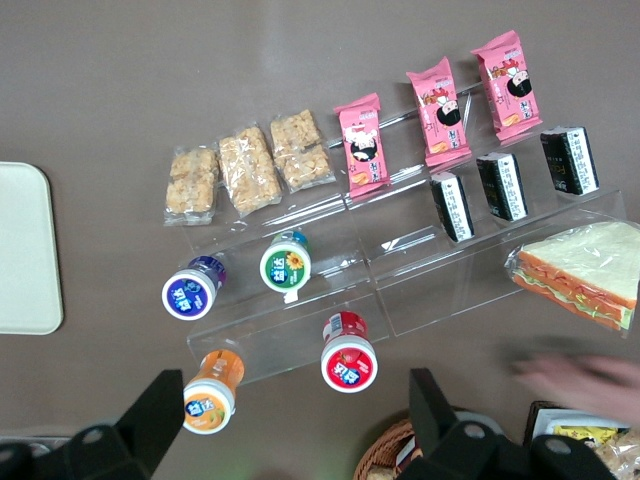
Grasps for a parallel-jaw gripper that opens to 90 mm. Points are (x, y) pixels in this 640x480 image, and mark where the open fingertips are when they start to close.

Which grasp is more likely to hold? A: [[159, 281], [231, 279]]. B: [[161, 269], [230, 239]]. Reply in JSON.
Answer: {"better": "A", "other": "slips"}

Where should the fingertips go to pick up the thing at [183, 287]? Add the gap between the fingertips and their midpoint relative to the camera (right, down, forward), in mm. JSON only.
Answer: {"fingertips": [[172, 265], [220, 309]], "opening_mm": 76, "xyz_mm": [-149, 55, 450]}

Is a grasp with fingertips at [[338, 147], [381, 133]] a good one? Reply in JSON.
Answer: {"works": true}

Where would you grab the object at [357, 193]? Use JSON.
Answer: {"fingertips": [[336, 154], [386, 145]]}

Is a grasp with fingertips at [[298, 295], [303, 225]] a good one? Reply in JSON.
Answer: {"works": true}

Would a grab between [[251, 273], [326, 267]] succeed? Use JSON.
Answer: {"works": true}

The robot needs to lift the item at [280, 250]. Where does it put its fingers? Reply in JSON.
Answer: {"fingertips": [[256, 250], [318, 270]]}

